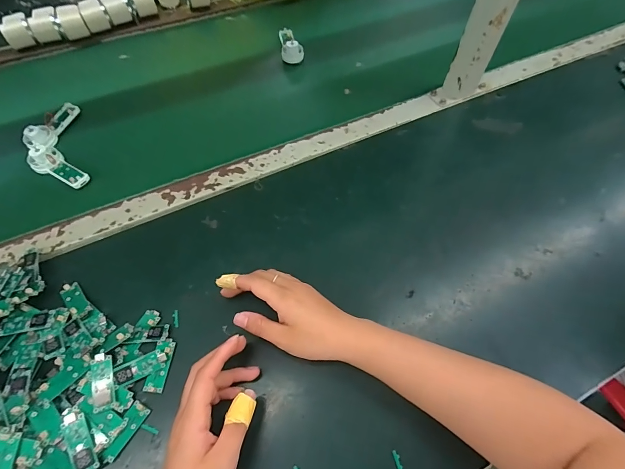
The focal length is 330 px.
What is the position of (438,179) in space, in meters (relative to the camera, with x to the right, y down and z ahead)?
(0.181, -0.079, 0.478)

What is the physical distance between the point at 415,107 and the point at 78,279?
0.533m

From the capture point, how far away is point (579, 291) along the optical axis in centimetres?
39.1

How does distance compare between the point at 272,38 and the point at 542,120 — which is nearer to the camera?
the point at 542,120

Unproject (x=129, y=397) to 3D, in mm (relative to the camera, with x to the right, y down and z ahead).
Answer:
(-178, 159, 323)

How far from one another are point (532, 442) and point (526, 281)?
0.187m

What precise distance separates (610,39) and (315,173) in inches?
26.48

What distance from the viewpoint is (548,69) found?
0.597m

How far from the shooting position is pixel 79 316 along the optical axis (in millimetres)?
356

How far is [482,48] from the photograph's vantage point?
18.54 inches

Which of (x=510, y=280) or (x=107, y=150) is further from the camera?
(x=107, y=150)

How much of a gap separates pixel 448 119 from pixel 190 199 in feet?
1.352

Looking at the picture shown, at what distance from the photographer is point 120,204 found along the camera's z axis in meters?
0.443

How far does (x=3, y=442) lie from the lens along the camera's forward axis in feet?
0.924

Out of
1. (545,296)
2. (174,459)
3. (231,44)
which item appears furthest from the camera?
(231,44)

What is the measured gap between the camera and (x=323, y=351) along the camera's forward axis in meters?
0.310

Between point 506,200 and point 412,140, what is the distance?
158 millimetres

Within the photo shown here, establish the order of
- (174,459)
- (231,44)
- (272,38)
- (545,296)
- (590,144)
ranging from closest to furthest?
(174,459) < (545,296) < (590,144) < (272,38) < (231,44)

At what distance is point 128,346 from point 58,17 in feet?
2.085

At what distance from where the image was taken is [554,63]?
602 millimetres

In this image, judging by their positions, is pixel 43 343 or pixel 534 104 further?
pixel 534 104

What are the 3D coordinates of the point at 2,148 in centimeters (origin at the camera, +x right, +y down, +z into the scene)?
(-45.3, -12.6, 48.4)

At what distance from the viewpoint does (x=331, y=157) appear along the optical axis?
472 mm
